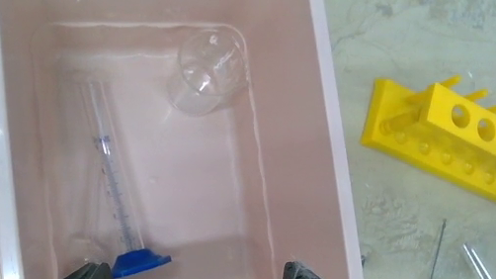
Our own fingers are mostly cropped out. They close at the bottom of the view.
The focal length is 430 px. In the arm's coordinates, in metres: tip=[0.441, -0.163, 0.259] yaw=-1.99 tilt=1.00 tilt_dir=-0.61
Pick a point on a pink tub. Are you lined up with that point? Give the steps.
Pink tub: pixel (236, 171)
Going straight down, the gripper lands at: (135, 264)
Gap right in the image ≈ 0.097 m
Gap up in the image ≈ 0.088 m
Image right, in the arm's axes = (cos(yaw), sin(yaw)) = (cos(-1.99), sin(-1.99)) = (-0.407, -0.913)
Image up, in the arm's axes = (-sin(yaw), cos(yaw)) = (0.913, -0.407)
Move = gap right * image right + gap up * image up = 0.097 * (-0.407, -0.913) + 0.088 * (0.913, -0.407) = (0.041, -0.124) m
Goal = tip + move = (0.441, -0.163) + (0.041, -0.124) = (0.482, -0.287) m
Distance to move = sqrt(0.041^2 + (-0.124)^2) = 0.131 m
Lined up (within 0.02 m)? 0.131 >= 0.02, so no
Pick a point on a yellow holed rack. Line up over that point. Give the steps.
Yellow holed rack: pixel (431, 127)
Going straight down, the gripper lands at: (135, 264)
Gap right in the image ≈ 0.254 m
Gap up in the image ≈ 0.123 m
Image right, in the arm's axes = (cos(yaw), sin(yaw)) = (cos(-1.99), sin(-1.99)) = (-0.407, -0.913)
Image up, in the arm's axes = (-sin(yaw), cos(yaw)) = (0.913, -0.407)
Move = gap right * image right + gap up * image up = 0.254 * (-0.407, -0.913) + 0.123 * (0.913, -0.407) = (0.009, -0.282) m
Goal = tip + move = (0.441, -0.163) + (0.009, -0.282) = (0.450, -0.445) m
Distance to move = sqrt(0.009^2 + (-0.282)^2) = 0.282 m
Lined up already (within 0.02 m)? 0.282 >= 0.02, so no
